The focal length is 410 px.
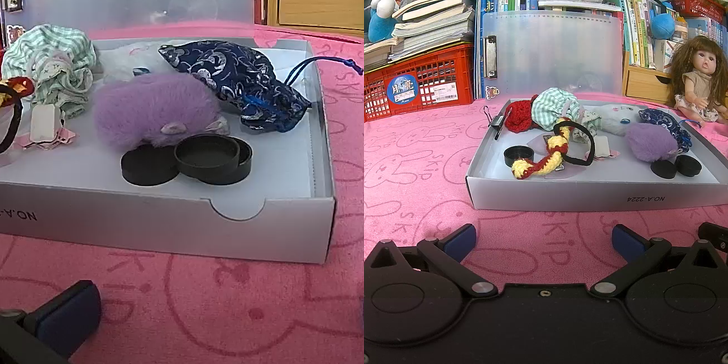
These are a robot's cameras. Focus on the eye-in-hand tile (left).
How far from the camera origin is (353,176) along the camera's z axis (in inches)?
8.51

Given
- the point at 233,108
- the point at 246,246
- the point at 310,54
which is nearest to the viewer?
the point at 246,246

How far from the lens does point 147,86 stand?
0.793ft

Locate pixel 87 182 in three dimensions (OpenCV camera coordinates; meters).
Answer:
(-0.052, 0.000, 0.226)

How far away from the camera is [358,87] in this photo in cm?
31.5

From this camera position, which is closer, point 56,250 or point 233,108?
point 56,250

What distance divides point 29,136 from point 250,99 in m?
0.143

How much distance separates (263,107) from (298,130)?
0.034 meters

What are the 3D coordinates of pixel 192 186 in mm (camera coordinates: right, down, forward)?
(5, 2, 214)

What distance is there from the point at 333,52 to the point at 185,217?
0.296 m

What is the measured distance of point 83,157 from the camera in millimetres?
246

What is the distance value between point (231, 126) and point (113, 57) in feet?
0.370

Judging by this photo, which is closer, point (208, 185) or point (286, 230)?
point (286, 230)

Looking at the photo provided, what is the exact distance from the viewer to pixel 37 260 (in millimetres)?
179

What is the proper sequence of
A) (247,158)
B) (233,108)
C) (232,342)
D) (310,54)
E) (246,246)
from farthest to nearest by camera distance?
1. (310,54)
2. (233,108)
3. (247,158)
4. (246,246)
5. (232,342)

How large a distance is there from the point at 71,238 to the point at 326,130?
12.9cm

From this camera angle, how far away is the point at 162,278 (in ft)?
0.546

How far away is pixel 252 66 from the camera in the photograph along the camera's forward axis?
0.823 feet

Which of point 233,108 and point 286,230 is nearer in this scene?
point 286,230

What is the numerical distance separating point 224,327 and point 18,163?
0.556ft

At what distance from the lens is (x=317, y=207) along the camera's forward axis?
5.77 inches

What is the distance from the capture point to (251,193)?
205 mm

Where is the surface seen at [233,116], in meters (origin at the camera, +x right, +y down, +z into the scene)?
(0.033, -0.043, 0.267)
